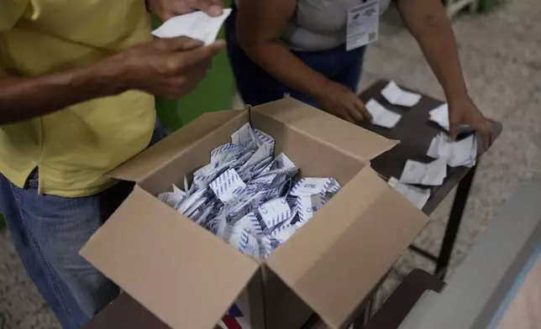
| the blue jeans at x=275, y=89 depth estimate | 2.19m. |
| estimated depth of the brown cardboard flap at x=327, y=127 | 1.66m. |
